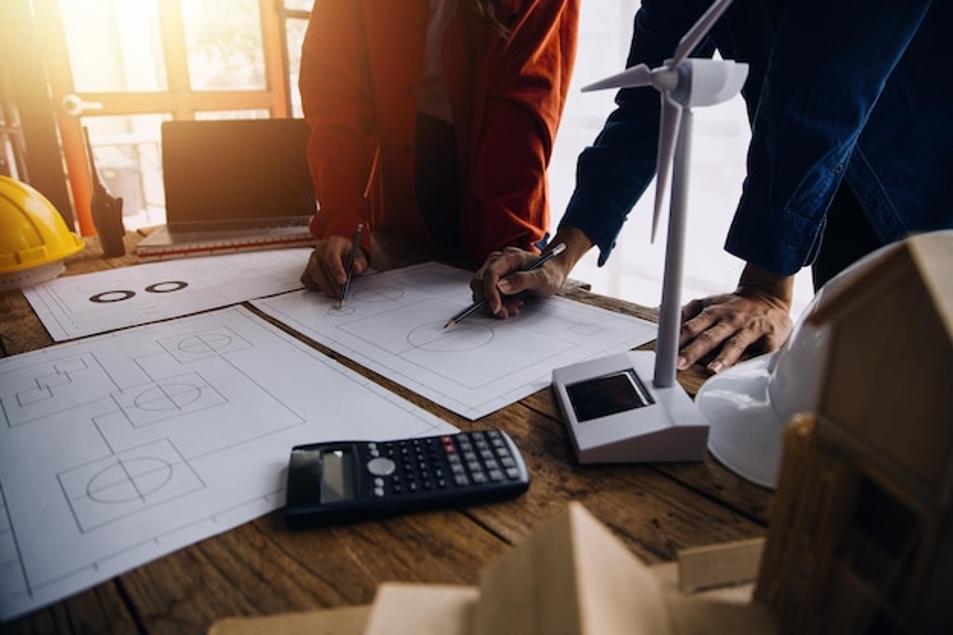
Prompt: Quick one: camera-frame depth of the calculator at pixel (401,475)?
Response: 47.9 centimeters.

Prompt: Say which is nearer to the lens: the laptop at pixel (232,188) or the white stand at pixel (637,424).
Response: The white stand.

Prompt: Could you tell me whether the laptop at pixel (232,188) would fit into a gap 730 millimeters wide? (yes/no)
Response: Yes.

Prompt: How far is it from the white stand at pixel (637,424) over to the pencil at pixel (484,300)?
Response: 29.8 centimeters.

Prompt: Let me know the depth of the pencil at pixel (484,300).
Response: 77.4 centimeters.

